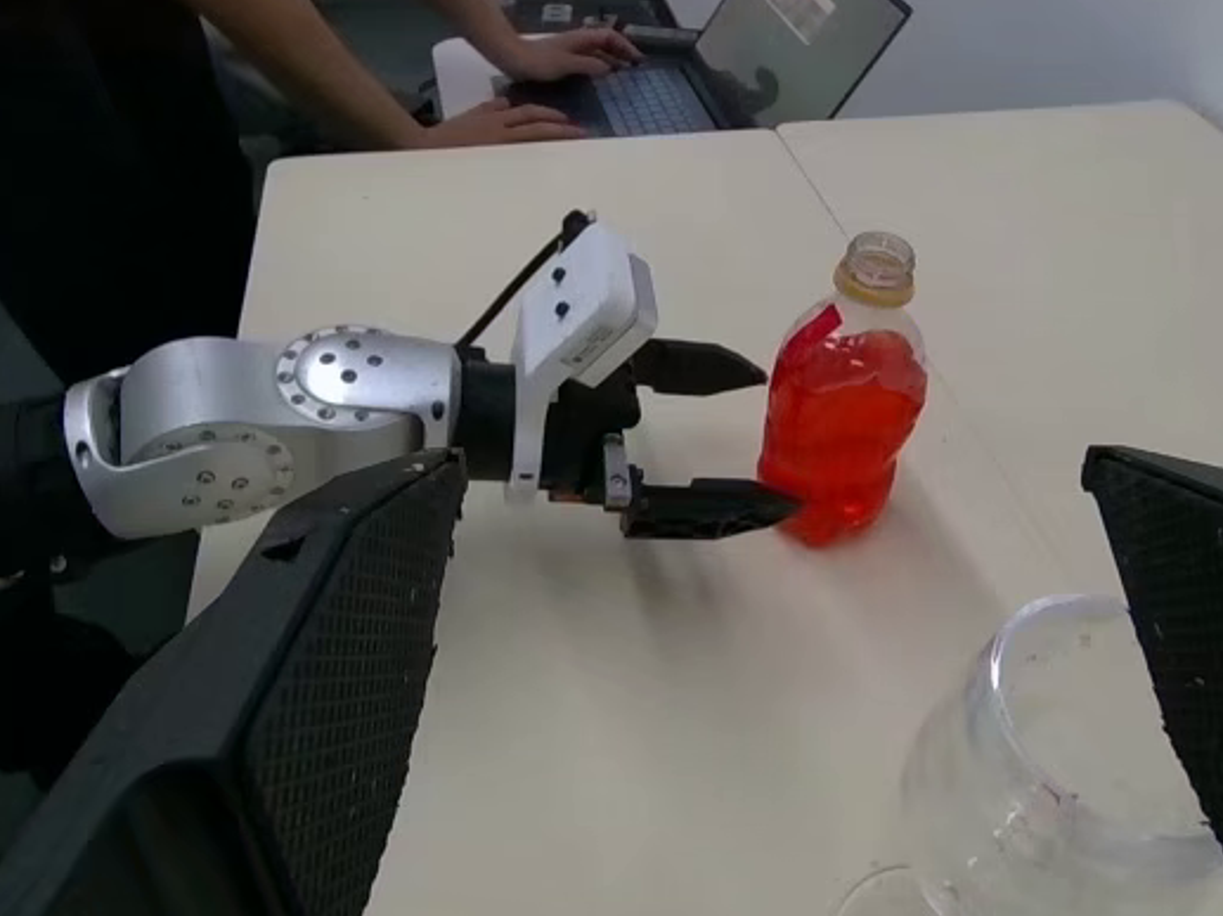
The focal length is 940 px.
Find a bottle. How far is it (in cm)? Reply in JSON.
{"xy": [848, 410], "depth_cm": 38.5}
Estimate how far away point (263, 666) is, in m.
0.061
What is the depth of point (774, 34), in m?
1.122
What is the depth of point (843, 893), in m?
0.329
